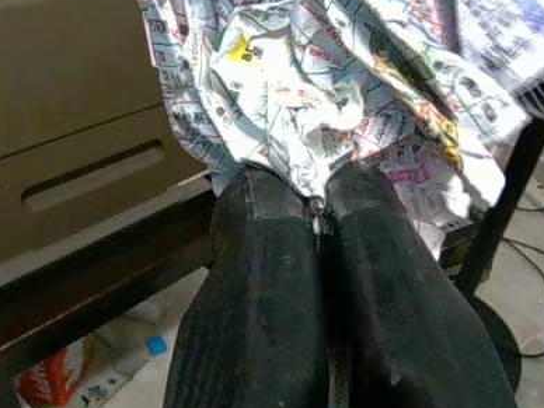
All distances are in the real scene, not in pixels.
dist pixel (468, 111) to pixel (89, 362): 96 centimeters
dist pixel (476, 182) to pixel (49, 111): 40 centimeters
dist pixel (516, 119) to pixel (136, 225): 57 centimeters
